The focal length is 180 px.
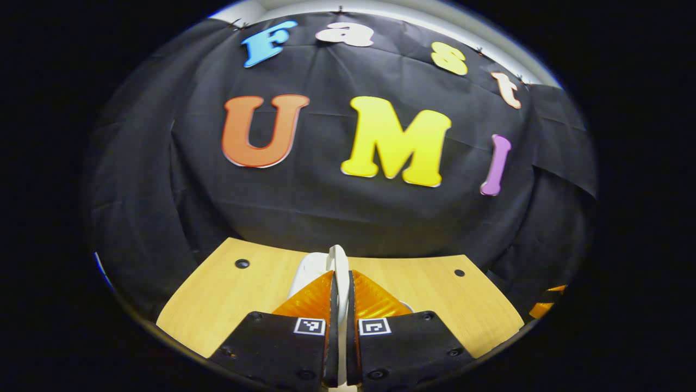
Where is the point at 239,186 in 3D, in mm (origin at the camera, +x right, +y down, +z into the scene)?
(-366, -45, 504)

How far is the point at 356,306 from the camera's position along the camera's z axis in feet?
0.269

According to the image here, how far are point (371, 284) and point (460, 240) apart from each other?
0.717 metres

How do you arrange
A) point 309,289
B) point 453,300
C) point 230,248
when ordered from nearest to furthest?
point 309,289, point 453,300, point 230,248

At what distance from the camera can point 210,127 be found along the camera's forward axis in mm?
428

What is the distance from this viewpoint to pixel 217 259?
1.372 ft

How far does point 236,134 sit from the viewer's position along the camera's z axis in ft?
1.479

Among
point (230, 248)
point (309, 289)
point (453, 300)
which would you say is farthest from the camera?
point (230, 248)

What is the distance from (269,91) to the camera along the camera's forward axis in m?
0.419

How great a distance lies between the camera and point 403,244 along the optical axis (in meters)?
0.605

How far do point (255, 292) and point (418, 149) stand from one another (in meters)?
0.675

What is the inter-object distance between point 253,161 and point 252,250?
0.348 m

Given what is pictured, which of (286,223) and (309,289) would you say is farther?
(286,223)

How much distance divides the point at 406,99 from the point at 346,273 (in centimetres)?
56.5

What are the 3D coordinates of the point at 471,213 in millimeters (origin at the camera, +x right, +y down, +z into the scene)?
(511, 73, 573)

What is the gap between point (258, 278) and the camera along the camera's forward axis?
1.334 ft

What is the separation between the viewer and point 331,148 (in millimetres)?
487

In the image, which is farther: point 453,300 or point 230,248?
point 230,248

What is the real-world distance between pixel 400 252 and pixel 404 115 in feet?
1.827

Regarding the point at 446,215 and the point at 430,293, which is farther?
the point at 446,215

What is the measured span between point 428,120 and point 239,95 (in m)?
0.653

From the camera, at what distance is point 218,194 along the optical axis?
50.2 cm

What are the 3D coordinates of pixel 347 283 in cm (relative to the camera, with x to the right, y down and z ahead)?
(0.0, 7.1, 11.3)
